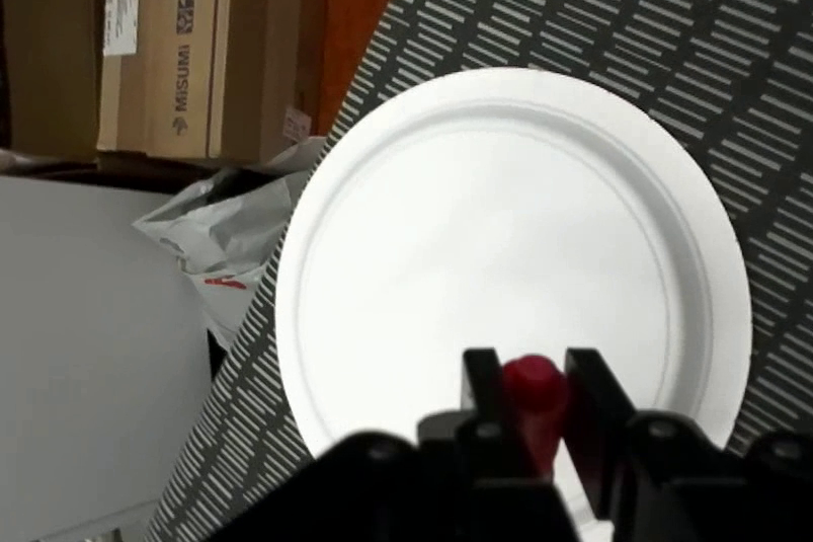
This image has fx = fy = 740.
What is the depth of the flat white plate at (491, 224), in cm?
40.1
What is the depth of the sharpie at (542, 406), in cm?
15.9
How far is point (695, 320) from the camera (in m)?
0.33
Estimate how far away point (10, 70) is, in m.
0.88
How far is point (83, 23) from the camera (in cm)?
95.3
